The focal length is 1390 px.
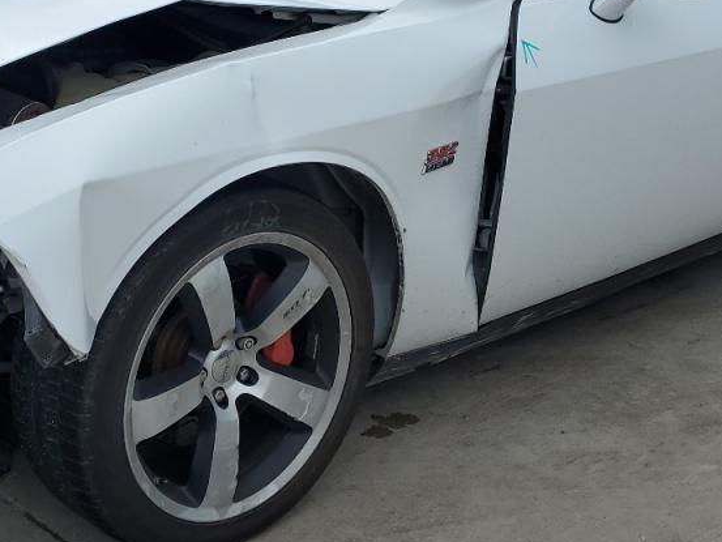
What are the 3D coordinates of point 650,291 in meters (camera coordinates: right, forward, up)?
(0.96, 4.73, -0.07)

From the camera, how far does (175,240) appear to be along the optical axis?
8.64 feet

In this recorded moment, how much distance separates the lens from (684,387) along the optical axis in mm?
4030

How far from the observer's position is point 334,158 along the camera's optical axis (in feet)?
9.52

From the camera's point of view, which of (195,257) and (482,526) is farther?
(482,526)

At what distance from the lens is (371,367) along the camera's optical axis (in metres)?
3.34

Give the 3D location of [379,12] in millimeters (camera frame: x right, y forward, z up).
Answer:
(41, 3124, 583)

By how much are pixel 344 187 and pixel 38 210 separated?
874 mm

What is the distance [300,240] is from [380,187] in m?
0.26

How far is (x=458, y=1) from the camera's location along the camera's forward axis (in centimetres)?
320

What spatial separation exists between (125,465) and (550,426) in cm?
140

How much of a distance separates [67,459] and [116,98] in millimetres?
698

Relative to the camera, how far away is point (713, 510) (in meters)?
3.38

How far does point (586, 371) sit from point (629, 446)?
0.45m

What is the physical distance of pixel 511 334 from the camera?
4.03 meters

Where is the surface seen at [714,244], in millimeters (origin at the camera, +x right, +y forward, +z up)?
(1068, 4305, 82)

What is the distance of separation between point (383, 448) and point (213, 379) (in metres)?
0.78

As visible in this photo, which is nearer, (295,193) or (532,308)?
(295,193)

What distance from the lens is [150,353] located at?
9.33 feet

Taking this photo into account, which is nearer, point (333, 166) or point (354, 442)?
point (333, 166)

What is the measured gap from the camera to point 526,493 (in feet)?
11.1
